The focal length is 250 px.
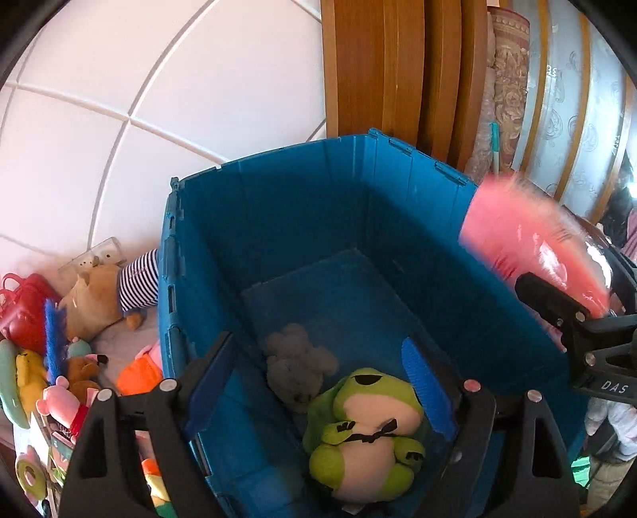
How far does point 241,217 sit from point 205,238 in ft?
0.26

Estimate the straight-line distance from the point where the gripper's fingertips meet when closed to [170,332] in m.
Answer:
0.11

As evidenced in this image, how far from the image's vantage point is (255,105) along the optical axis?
1.454 feet

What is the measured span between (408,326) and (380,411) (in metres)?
0.23

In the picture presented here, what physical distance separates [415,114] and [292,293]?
51.0 centimetres

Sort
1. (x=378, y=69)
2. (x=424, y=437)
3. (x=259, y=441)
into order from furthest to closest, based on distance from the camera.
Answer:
(x=378, y=69) → (x=424, y=437) → (x=259, y=441)

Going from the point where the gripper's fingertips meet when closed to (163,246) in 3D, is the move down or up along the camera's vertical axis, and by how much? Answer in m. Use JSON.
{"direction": "up", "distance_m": 0.058}

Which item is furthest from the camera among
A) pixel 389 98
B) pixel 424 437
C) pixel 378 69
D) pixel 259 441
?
pixel 389 98

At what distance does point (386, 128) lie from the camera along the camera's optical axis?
19.11 inches

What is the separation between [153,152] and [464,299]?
26.72 inches

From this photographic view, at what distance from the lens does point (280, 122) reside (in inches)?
19.47

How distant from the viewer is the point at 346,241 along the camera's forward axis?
1.980 ft

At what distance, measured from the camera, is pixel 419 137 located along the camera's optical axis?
1.777 ft

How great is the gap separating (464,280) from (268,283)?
41.5 centimetres

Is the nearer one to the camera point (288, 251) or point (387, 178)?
point (387, 178)

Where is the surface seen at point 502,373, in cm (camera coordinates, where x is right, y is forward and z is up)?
(30.0, 28.6, -17.0)

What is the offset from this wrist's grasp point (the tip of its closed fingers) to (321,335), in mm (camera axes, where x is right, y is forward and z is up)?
(7, 341, -97)

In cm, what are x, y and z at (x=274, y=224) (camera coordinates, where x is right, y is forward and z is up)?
(-8.7, 48.3, 9.0)

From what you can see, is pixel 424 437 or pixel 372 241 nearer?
pixel 424 437

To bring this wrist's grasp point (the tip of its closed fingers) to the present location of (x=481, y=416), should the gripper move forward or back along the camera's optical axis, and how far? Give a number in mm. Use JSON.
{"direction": "back", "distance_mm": 77}

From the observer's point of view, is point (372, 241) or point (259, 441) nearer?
point (259, 441)

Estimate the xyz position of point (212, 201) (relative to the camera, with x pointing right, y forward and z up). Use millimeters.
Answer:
(-187, 394, 121)

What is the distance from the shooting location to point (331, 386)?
1.303 feet

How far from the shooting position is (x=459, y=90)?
458 mm

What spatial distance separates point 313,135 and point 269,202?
0.24m

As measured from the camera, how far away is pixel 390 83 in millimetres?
400

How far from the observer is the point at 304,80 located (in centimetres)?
44.1
